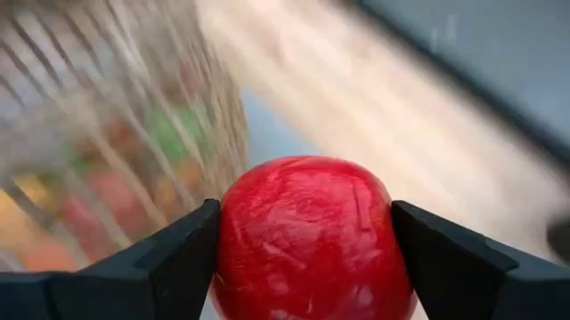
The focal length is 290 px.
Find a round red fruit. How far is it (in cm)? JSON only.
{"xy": [311, 239], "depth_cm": 8.7}
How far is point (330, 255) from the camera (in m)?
0.09
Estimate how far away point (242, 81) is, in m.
0.42
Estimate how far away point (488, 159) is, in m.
0.37
